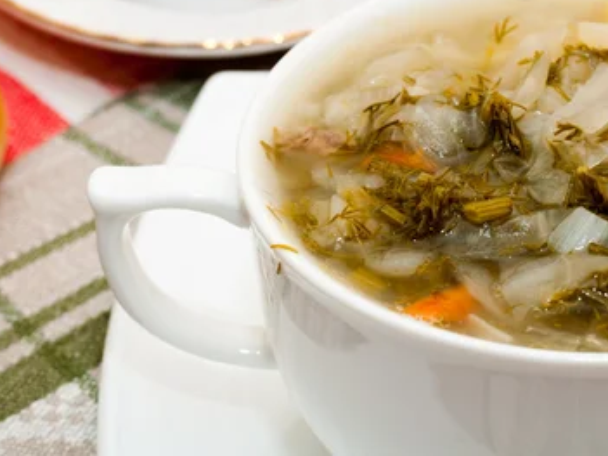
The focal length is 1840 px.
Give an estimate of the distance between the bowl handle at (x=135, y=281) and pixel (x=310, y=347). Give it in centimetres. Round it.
The distance is about 4 centimetres.
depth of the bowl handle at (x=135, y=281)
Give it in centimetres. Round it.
The bowl handle at (x=135, y=281) sits about 33 centimetres away.
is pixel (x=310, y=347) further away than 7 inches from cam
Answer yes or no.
yes
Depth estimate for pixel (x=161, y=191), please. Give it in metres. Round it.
Somewhere near 0.32 metres.
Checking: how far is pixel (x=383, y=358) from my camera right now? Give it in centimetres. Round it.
Its depth is about 30 centimetres.
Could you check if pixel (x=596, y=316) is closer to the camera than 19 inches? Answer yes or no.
yes
